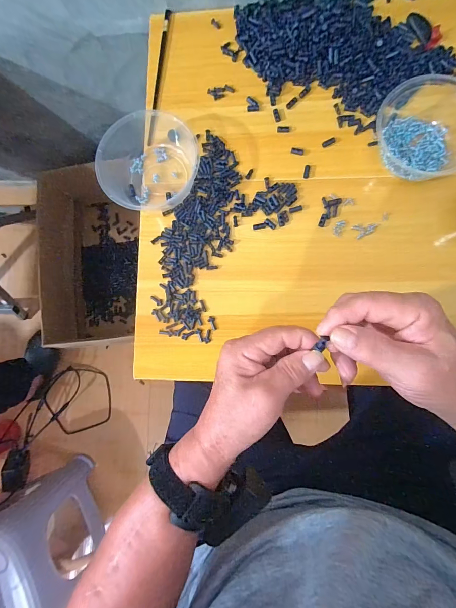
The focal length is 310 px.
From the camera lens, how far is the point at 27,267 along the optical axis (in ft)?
3.50

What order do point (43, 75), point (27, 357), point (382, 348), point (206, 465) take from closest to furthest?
1. point (382, 348)
2. point (206, 465)
3. point (43, 75)
4. point (27, 357)

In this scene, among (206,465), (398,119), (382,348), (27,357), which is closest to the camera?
(382,348)

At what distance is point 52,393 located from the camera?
967 mm

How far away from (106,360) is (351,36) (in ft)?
3.19

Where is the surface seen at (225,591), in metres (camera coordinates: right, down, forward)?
(-0.002, 0.245, 0.263)

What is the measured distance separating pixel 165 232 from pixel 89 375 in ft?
2.33

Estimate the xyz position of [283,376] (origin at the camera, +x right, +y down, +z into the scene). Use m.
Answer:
(0.043, 0.056, 0.241)

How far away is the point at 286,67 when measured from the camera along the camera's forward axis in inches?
18.05

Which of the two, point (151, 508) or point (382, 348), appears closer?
point (382, 348)

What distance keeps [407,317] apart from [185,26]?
571 mm

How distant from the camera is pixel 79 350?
3.243ft

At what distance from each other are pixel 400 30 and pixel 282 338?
517 millimetres

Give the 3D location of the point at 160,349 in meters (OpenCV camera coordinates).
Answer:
(-0.099, 0.066, 0.453)

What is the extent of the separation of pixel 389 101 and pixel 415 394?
438 mm

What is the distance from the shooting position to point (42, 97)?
0.71 m

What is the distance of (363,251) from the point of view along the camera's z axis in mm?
435

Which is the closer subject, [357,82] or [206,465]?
[206,465]

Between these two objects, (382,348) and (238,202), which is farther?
(238,202)

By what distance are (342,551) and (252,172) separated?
453 millimetres

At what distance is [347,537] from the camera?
258mm

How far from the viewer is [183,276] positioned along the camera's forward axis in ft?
1.50

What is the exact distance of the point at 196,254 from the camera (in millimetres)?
458
